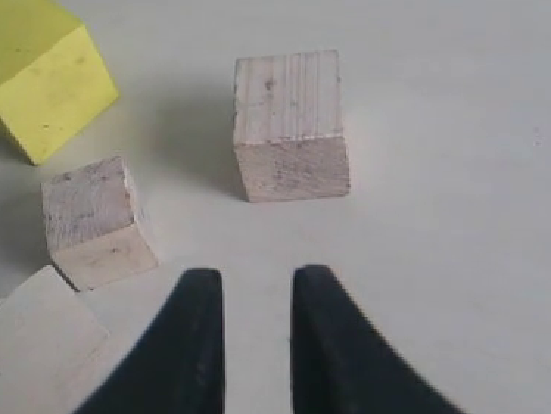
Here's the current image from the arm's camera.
If the robot picked up the large pale wooden cube located at 290,151, which horizontal direction would it need to carry it to reach the yellow cube located at 22,55? left
For moving the large pale wooden cube located at 290,151 to the yellow cube located at 22,55, state the direction in the image: up or down. up
